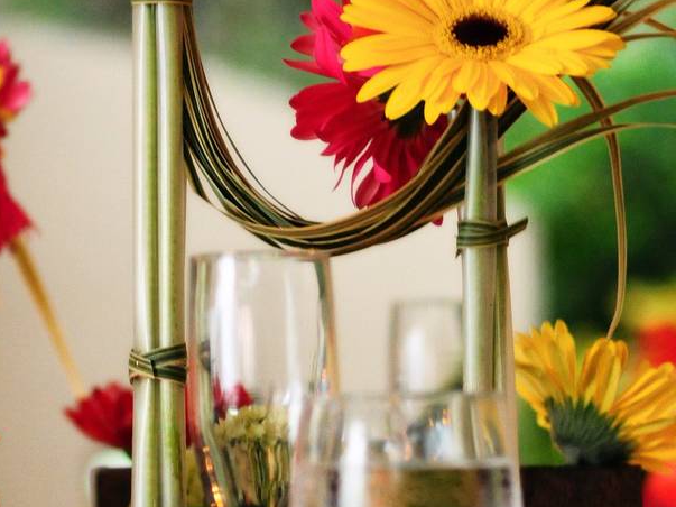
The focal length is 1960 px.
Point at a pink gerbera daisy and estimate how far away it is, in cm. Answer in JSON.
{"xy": [349, 116], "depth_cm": 77.3}
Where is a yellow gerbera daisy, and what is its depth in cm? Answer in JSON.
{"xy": [474, 24], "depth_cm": 71.2}
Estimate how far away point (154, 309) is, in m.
0.764
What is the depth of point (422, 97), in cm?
69.8
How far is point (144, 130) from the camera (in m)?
0.773
